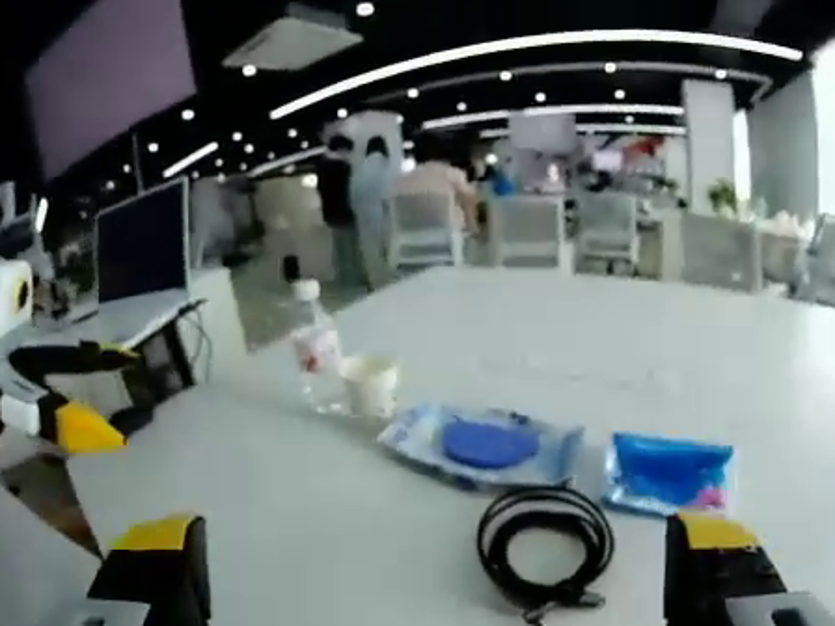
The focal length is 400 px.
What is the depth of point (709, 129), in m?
3.648
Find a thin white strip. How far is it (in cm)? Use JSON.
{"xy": [578, 38], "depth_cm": 280.0}
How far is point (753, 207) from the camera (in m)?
2.484
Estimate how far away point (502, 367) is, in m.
0.595
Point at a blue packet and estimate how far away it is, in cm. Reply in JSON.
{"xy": [657, 476], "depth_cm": 31.9}
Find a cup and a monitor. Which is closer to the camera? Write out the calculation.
Cup: pixel (366, 382), depth ≈ 43.5 cm
Monitor: pixel (142, 248), depth ≈ 64.6 cm
Comparison: 43.5 < 64.6
Answer: cup
